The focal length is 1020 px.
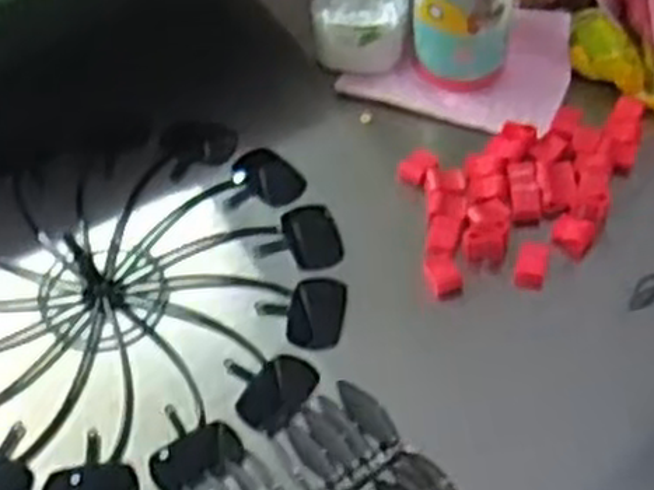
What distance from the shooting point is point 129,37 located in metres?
0.771

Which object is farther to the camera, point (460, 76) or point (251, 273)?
point (460, 76)

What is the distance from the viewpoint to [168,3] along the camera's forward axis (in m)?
0.773

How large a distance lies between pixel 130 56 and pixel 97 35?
0.028 meters

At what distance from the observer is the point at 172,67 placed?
786 mm

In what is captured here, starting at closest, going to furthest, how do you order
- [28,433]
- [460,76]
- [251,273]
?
[28,433] < [251,273] < [460,76]

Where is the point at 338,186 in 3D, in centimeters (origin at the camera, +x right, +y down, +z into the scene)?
(0.9, -4.3, 76.8)

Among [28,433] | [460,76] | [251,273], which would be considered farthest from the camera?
[460,76]

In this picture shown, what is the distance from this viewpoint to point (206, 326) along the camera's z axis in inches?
27.58

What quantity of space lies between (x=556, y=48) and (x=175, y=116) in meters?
0.301

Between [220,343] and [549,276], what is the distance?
9.05 inches

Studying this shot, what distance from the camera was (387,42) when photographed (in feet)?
2.658

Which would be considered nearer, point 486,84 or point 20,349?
point 20,349

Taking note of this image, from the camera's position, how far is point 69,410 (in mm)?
669

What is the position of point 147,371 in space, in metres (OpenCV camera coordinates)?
(-0.118, 0.084, 0.683)

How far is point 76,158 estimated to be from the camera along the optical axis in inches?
30.76

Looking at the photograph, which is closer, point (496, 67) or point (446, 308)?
point (446, 308)

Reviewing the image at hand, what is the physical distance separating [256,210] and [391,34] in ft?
0.590

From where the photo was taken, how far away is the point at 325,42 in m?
0.810

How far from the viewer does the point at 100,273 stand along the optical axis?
2.402ft

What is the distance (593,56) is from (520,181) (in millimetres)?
130

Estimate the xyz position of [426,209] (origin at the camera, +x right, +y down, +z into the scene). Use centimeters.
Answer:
(7.2, -2.6, 73.8)

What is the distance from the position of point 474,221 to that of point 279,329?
6.19 inches
